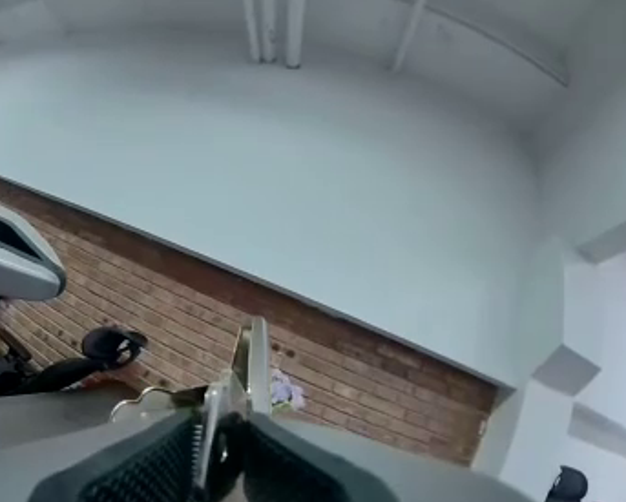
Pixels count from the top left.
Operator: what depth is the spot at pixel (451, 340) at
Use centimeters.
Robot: roughly 120.8 centimeters
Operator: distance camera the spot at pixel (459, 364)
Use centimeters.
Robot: roughly 118.7 centimeters
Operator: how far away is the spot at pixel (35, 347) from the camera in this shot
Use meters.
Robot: roughly 0.876 meters
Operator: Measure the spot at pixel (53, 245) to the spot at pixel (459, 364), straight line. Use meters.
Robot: roughly 2.168 meters
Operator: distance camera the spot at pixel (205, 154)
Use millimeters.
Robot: roughly 1307 millimeters
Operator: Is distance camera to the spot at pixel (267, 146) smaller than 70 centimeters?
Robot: no
